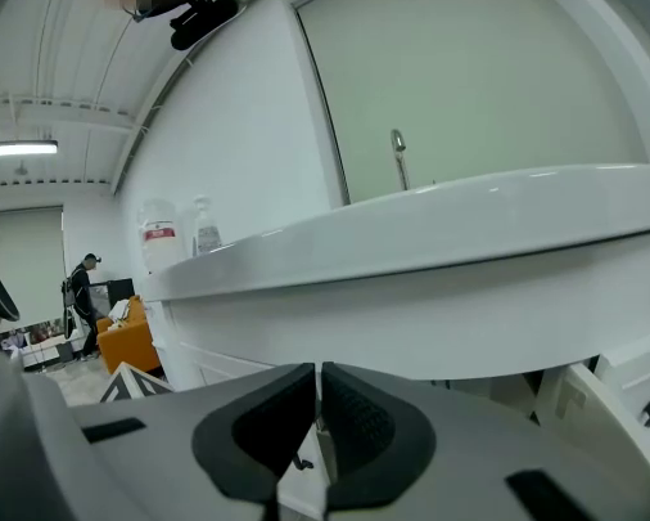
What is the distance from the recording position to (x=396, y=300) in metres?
0.135

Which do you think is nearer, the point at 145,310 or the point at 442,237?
the point at 442,237

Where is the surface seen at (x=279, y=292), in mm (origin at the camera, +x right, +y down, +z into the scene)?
(-43, 30, 178)

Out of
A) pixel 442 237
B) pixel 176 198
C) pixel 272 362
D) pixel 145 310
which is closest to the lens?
pixel 442 237

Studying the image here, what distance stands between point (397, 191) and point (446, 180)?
183mm

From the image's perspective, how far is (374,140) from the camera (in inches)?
28.28

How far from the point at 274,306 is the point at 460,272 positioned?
0.160 m

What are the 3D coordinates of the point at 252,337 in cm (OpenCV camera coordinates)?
(-8.4, 8.9, 20.8)

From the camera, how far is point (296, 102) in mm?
689

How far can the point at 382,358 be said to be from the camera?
0.473 ft

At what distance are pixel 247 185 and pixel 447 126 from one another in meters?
0.872

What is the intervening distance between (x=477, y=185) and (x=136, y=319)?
7.379 ft

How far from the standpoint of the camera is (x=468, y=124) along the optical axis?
555mm

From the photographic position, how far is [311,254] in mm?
139

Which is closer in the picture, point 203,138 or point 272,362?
point 272,362

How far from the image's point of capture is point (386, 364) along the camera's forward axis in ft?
0.470

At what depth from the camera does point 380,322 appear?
141 mm

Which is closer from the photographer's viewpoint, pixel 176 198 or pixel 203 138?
pixel 203 138

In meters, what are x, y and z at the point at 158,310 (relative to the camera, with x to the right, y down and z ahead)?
(-0.908, 0.266, 0.842)

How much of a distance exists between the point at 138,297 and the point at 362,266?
10.067 feet

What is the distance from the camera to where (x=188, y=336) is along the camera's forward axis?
0.296 m

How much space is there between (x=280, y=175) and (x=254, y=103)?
0.463 meters

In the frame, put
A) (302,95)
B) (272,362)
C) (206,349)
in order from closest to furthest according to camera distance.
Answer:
(272,362), (206,349), (302,95)
